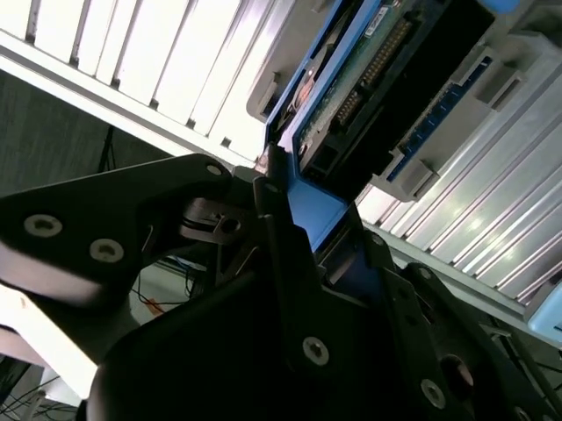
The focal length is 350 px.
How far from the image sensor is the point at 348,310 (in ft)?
0.280

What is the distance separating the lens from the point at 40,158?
1207 millimetres

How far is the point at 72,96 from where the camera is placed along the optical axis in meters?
0.337

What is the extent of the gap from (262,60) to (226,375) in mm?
307

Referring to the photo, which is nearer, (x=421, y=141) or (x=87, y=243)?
(x=87, y=243)

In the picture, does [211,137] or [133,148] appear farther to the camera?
[133,148]

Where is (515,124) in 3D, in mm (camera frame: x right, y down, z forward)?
(237, -84, 345)

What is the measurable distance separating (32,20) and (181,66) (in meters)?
0.135

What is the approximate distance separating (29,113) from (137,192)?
133.3 cm

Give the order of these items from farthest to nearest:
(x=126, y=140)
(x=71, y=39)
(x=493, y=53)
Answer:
(x=126, y=140) > (x=71, y=39) > (x=493, y=53)

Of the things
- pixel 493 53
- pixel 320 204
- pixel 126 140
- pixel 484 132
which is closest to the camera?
pixel 320 204

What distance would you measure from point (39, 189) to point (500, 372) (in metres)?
0.118

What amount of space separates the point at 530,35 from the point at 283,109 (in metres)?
0.214

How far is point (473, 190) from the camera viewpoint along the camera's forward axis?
383 mm

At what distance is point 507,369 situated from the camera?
9.1 cm

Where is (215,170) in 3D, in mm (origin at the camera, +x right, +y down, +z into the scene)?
(-20, -12, 108)

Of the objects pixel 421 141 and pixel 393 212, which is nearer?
pixel 421 141

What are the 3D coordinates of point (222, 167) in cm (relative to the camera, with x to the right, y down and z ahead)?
(-1.8, -1.3, 11.1)

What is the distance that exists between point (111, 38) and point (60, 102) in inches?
38.49

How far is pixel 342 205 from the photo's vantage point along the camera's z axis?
0.431 feet

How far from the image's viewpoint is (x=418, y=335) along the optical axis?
8.1 centimetres

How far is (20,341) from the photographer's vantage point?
0.246ft

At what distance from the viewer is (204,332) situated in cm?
6.5
